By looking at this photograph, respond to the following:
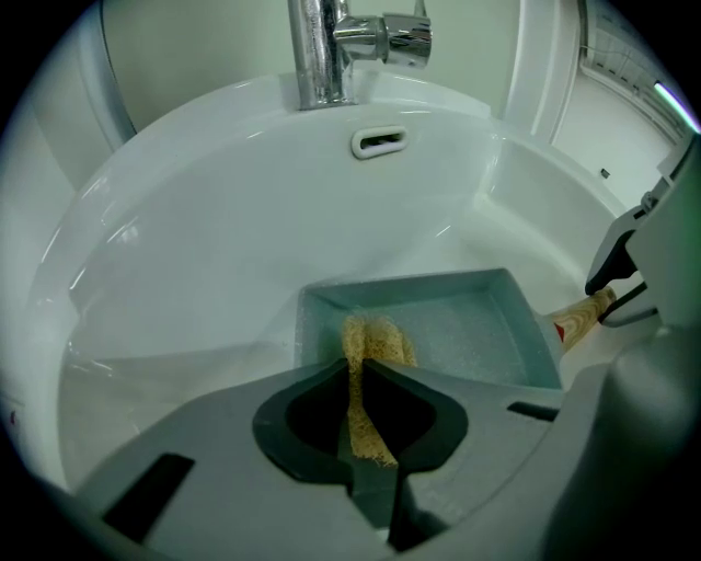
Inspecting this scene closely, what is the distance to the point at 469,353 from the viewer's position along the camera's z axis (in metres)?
0.122

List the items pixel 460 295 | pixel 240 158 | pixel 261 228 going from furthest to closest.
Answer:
pixel 460 295 > pixel 261 228 > pixel 240 158

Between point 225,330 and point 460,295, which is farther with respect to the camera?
point 460,295

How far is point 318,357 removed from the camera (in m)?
0.110

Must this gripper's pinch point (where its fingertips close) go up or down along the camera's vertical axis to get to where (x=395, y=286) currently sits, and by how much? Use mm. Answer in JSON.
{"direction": "up", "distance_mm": 48}

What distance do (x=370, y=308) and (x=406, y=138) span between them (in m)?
0.147

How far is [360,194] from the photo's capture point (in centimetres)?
11.2

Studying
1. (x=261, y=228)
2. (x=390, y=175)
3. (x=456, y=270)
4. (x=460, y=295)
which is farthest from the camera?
(x=456, y=270)

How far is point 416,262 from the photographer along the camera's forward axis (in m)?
0.178

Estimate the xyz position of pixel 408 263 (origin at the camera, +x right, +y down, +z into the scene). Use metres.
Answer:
(0.062, -0.018, 0.178)

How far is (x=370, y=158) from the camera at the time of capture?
100mm

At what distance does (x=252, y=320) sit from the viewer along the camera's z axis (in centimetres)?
11.2

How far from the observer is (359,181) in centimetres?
10.6

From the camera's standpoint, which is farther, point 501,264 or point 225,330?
point 501,264

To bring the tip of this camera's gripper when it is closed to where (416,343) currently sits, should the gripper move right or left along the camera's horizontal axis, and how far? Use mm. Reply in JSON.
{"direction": "right", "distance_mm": 48}

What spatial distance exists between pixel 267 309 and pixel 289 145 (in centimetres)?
10.8

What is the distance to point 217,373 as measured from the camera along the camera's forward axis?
0.105m

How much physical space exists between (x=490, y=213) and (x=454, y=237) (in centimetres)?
11.2

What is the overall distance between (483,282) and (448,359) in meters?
0.086

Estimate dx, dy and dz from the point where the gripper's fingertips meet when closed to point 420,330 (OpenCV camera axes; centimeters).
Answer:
(5.3, -0.9, 2.7)

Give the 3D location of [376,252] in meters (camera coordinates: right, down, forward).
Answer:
(0.023, -0.026, 0.152)

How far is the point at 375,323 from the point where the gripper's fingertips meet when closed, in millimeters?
27

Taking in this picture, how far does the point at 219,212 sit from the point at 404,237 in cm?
15.7

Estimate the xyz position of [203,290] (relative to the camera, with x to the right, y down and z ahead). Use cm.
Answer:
(-9.1, 0.7, 8.1)

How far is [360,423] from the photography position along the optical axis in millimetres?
98

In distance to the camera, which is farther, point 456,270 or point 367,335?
point 456,270

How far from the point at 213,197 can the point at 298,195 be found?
0.047 metres
